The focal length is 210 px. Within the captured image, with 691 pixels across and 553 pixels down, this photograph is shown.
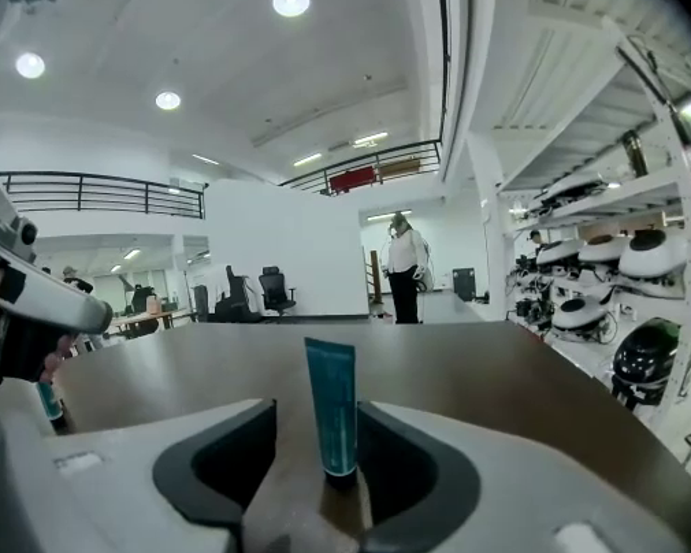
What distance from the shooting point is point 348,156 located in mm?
7795

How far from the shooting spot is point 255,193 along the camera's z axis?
4050mm

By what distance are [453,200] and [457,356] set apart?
19.108 ft

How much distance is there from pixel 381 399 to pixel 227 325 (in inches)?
27.85

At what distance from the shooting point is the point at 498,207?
6.417 feet

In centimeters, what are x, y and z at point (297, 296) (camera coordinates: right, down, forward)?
(-92.9, 38.2, 393.0)

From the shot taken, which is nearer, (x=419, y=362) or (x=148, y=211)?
(x=419, y=362)

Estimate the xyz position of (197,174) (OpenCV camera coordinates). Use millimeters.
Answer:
(-4810, -3609, 5652)

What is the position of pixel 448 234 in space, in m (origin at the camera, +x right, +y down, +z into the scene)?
(2.635, -1.098, 5.158)

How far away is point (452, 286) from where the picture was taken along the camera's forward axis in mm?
5197

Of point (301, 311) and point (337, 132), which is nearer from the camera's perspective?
point (301, 311)

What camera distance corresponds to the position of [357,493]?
107 millimetres

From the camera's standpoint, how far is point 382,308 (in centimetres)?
421.5

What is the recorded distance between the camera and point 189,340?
1.697 ft

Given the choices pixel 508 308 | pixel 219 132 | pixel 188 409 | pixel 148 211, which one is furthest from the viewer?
pixel 219 132

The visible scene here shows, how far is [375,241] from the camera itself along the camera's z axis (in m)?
5.71

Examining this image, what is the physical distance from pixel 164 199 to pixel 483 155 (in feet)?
19.82

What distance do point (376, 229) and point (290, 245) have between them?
2695mm

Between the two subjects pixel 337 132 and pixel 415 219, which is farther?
pixel 337 132

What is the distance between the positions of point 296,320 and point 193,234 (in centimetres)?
340.3

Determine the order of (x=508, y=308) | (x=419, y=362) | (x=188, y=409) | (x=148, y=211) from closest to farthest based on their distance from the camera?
(x=188, y=409)
(x=419, y=362)
(x=508, y=308)
(x=148, y=211)

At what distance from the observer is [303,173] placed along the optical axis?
817.1cm

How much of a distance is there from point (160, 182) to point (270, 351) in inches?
238.82
